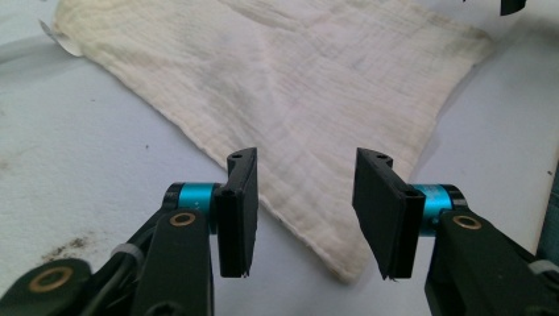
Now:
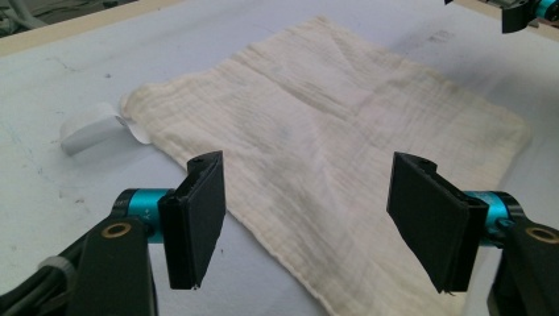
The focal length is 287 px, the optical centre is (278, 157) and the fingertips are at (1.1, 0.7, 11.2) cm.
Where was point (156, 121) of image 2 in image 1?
[86, 31]
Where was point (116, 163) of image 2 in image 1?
[42, 73]
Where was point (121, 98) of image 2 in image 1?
[53, 13]
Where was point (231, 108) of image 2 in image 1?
[174, 25]
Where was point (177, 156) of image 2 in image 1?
[109, 64]
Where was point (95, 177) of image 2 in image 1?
[17, 85]
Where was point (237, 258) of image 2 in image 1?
[164, 153]
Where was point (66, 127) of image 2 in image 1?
out of view
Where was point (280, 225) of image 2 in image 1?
[212, 122]
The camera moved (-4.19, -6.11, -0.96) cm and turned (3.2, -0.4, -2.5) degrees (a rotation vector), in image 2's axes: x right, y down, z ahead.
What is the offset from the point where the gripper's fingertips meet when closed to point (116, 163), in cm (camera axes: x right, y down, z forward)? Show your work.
In image 1: (42, 73)
Lens distortion: small
With the camera's turn undone = (42, 73) rotated by (-3.2, 0.4, 2.5) degrees = (52, 81)
Parallax in y = 81 − 163 = -82 px
Pixels from centre = 81 − 157 = -76 px
Depth = (focal length × move down − pixels from centre × move ahead) ÷ parallax = (287 × (-6.11) − (-76) × (-0.96)) ÷ (-82) = (-1753.57 − 72.96) ÷ (-82) = -1826.53 ÷ (-82) = 22.3 cm
Right of the camera = (x − centre x) × depth ÷ focal length = (116 − 278) × 22.3 ÷ 287 = -12.6 cm
Down from the camera = (y − centre y) × depth ÷ focal length = (163 − 157) × 22.3 ÷ 287 = 0.5 cm
Offset = (right, down, depth) − fingertips = (-12.6, 0.5, 22.3) − (1.1, 0.7, 11.2) = (-13.7, -0.2, 11.1) cm
Between the fingers? no
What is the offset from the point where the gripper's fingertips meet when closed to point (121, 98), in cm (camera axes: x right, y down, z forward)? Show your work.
In image 1: (53, 13)
Lens distortion: small
With the camera's turn undone = (53, 13) rotated by (-3.2, 0.4, 2.5) degrees = (68, 24)
Parallax in y = 24 − 98 = -74 px
Pixels from centre = 24 − 157 = -133 px
Depth = (focal length × move down − pixels from centre × move ahead) ÷ parallax = (287 × (-6.11) − (-133) × (-0.96)) ÷ (-74) = (-1753.57 − 127.68) ÷ (-74) = -1881.25 ÷ (-74) = 25.4 cm
Right of the camera = (x − centre x) × depth ÷ focal length = (121 − 278) × 25.4 ÷ 287 = -13.9 cm
Down from the camera = (y − centre y) × depth ÷ focal length = (98 − 157) × 25.4 ÷ 287 = -5.2 cm
Offset = (right, down, depth) − fingertips = (-13.9, -5.2, 25.4) − (1.1, 0.7, 11.2) = (-15.0, -5.9, 14.2) cm
Between the fingers? no
